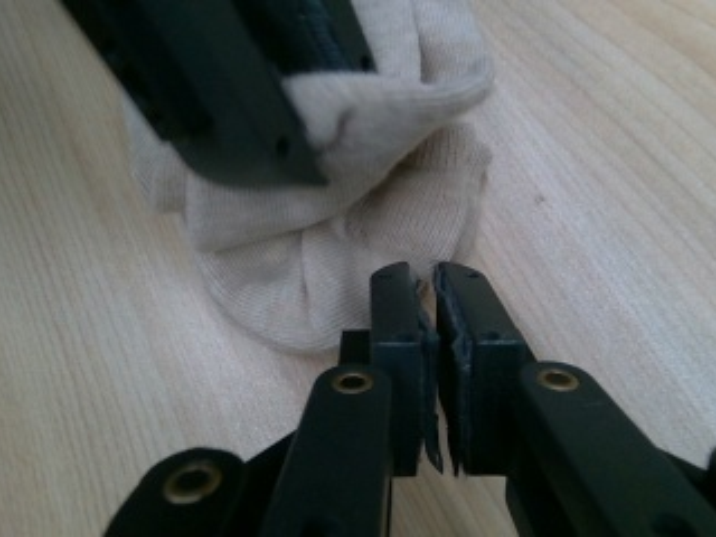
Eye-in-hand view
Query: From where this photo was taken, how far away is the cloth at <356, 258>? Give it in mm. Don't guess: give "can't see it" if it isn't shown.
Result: Around 106 mm
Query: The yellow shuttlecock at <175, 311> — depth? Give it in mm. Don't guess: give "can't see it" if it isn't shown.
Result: can't see it
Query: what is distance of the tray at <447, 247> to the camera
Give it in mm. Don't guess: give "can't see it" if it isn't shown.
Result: can't see it
